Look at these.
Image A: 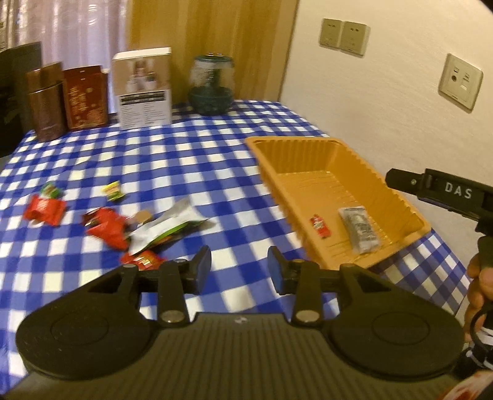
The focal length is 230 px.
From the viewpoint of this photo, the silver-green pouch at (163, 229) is 27 centimeters away.
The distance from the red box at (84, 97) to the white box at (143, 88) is 16 centimeters.
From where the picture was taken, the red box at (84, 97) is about 43 centimeters away.
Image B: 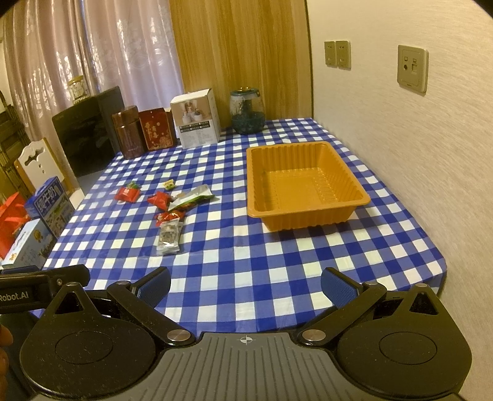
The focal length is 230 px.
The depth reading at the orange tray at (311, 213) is 38 centimeters.
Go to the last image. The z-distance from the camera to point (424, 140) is 32 centimeters.
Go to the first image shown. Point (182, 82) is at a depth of 61 centimeters.
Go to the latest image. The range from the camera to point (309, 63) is 75 centimeters.
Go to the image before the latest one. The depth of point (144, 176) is 37 centimeters.
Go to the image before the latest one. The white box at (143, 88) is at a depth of 45 centimeters.
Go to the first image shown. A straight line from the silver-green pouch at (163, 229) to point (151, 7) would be 58 centimeters long.
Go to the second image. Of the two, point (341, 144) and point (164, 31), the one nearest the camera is point (341, 144).
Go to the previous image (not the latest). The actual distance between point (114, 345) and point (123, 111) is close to 55 centimeters.
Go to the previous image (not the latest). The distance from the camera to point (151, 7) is 42 centimeters.
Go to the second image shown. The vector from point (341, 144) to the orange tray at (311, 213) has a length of 42 centimeters.
